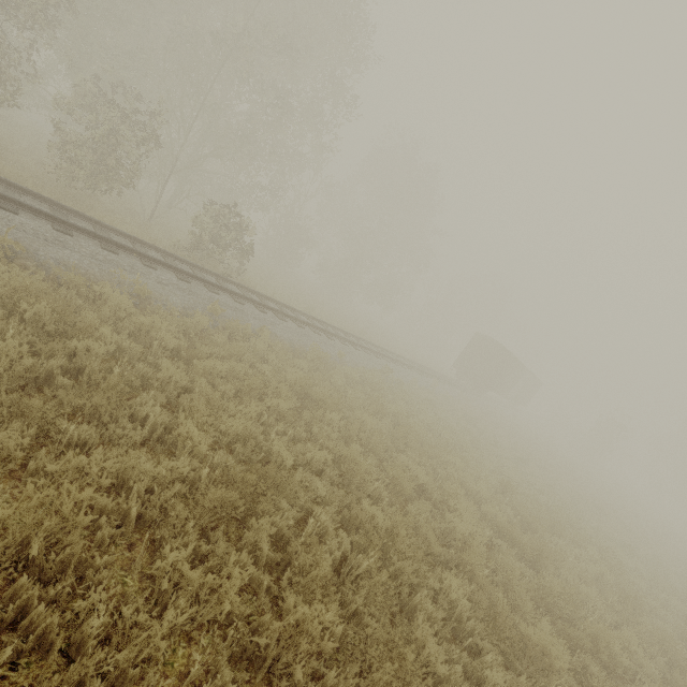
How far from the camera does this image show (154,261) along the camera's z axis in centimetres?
998

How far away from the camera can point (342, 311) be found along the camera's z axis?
103 feet

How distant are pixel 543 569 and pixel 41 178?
19.9 metres

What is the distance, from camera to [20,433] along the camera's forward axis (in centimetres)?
362

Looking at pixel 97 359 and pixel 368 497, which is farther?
pixel 368 497

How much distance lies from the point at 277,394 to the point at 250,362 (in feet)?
4.83

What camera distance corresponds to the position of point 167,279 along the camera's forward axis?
383 inches

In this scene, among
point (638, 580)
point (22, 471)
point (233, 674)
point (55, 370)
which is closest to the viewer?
point (233, 674)

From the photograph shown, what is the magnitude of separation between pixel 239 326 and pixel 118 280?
314 cm

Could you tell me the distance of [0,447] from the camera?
11.0 feet

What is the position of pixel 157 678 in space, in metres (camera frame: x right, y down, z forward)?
(-1.48, 2.67, 2.74)

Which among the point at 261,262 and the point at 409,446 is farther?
the point at 261,262

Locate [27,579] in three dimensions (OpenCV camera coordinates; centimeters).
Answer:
(-261, 194, 283)

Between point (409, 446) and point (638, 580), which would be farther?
point (638, 580)

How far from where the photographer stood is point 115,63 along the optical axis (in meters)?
16.7

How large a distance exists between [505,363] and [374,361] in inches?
661

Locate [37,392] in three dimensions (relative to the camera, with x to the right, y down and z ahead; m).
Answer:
(-4.06, 0.65, 4.55)

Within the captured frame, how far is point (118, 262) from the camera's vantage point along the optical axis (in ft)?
28.7

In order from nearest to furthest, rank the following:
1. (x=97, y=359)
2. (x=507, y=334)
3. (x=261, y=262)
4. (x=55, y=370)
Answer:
(x=55, y=370) → (x=97, y=359) → (x=261, y=262) → (x=507, y=334)
